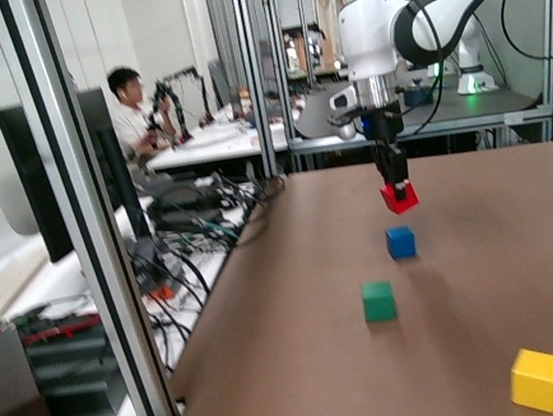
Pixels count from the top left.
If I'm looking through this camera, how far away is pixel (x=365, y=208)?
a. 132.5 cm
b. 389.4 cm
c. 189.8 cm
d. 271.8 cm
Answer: a
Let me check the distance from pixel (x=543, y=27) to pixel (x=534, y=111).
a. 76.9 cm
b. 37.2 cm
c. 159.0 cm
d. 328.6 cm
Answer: b
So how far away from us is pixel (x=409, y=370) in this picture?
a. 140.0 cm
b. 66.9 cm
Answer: b
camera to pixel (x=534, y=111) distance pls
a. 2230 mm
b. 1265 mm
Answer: a
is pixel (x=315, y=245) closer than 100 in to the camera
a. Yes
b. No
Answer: a
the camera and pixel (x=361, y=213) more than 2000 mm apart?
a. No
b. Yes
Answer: a
